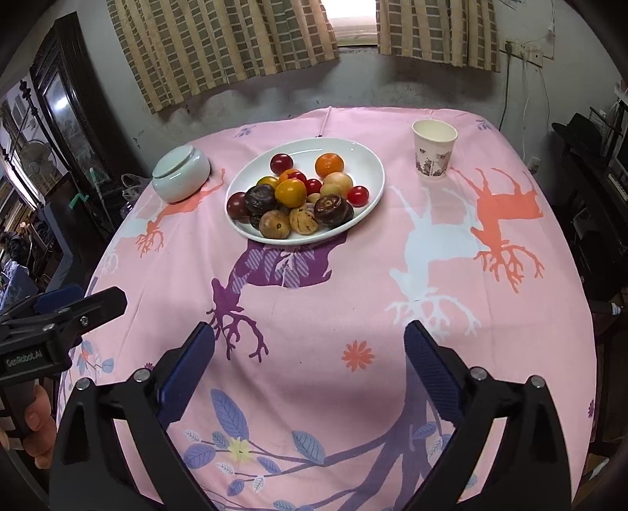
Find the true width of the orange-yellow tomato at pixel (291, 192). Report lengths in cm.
Width-wise, the orange-yellow tomato at pixel (291, 192) comes in at 4.2 centimeters.

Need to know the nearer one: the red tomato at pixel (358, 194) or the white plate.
In the comparison between the red tomato at pixel (358, 194) and the white plate, the closer to the camera is the red tomato.

